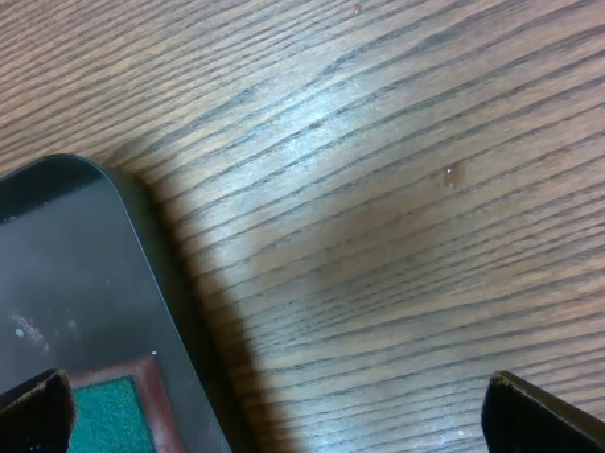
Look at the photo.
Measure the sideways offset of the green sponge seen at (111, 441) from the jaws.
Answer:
Around 8.1 cm left.
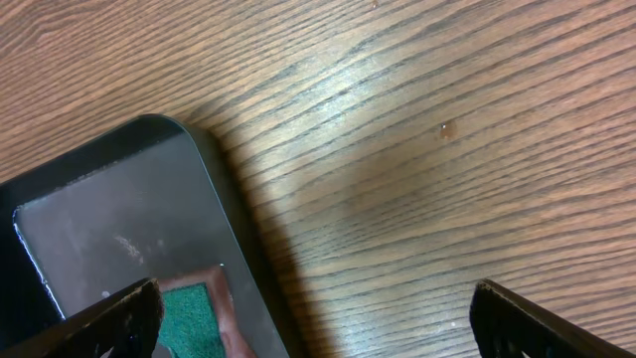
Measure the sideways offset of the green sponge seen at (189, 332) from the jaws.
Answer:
Around 8.4 cm left.
